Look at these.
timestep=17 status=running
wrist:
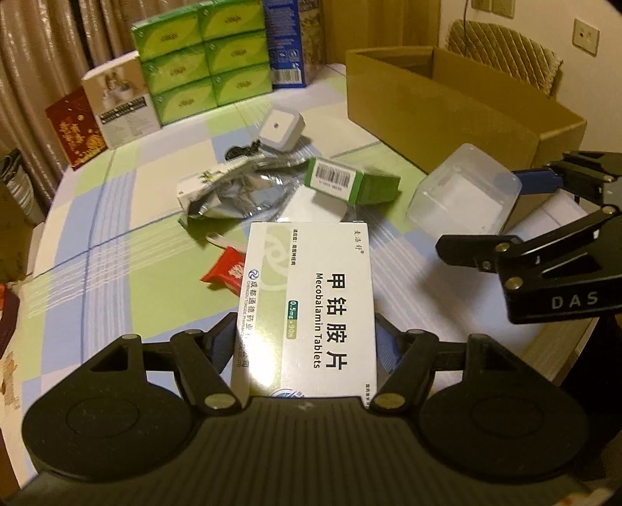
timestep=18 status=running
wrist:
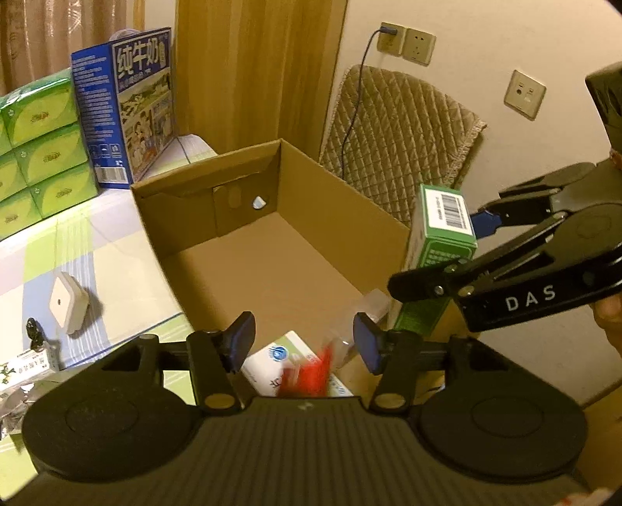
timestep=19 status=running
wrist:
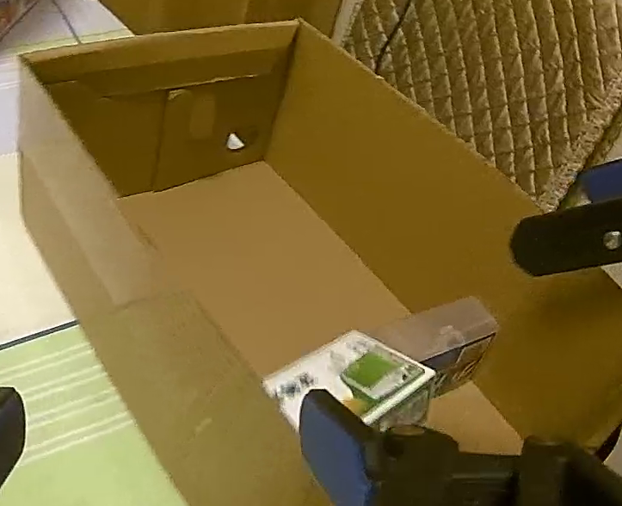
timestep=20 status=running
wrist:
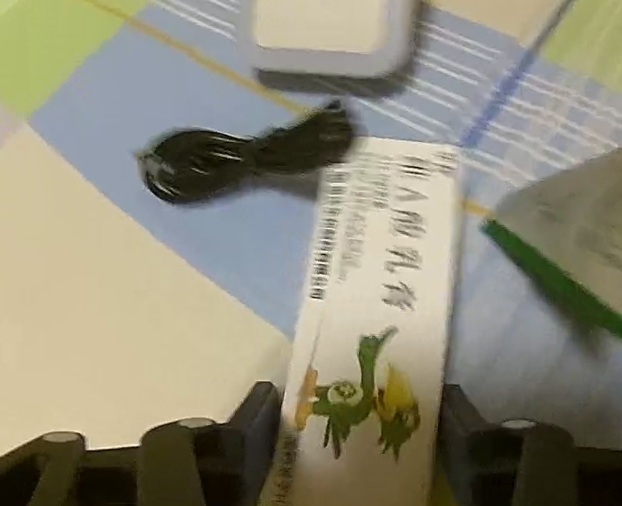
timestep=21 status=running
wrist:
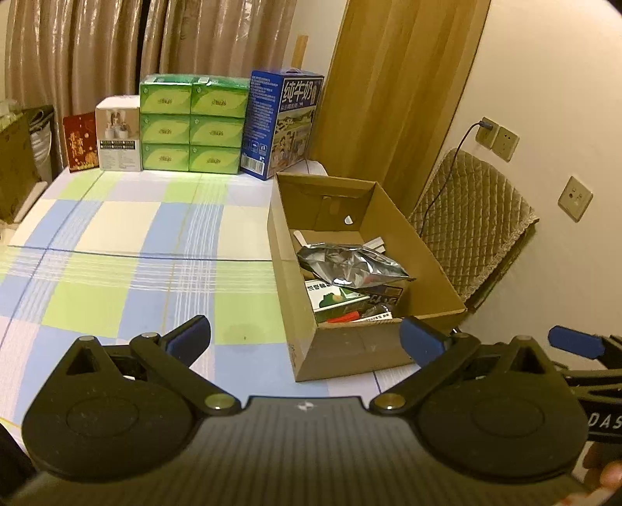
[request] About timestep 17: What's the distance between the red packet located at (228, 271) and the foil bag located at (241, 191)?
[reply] 10.4 cm
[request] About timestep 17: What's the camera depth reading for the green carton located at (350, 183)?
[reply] 23.7 cm
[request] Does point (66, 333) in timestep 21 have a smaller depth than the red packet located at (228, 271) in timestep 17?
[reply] No
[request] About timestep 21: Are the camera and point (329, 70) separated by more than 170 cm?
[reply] No
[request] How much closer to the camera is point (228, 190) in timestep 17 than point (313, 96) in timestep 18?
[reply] 51.1 cm
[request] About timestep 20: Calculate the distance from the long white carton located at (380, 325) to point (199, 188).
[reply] 8.5 cm
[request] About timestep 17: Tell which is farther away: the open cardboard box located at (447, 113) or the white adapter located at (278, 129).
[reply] The white adapter
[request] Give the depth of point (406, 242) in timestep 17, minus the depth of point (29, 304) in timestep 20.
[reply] 7.9 cm
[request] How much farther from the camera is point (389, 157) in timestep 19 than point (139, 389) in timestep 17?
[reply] 36.2 cm
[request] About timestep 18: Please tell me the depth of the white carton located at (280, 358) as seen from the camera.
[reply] 28.1 cm
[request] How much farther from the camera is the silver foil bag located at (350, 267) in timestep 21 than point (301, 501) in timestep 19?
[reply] 20.8 cm
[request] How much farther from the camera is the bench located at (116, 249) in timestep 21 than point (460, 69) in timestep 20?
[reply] 23.1 cm
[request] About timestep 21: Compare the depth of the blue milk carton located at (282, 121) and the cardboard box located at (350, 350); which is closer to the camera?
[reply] The cardboard box
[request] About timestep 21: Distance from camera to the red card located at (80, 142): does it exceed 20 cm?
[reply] Yes
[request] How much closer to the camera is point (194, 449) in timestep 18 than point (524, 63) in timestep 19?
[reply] 70.0 cm
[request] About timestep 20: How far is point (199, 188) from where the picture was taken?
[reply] 20.7 cm
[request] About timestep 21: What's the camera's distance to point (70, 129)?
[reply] 50.7 cm
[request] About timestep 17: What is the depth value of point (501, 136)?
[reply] 21.9 cm
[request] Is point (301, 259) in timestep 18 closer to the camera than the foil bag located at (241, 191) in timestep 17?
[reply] No
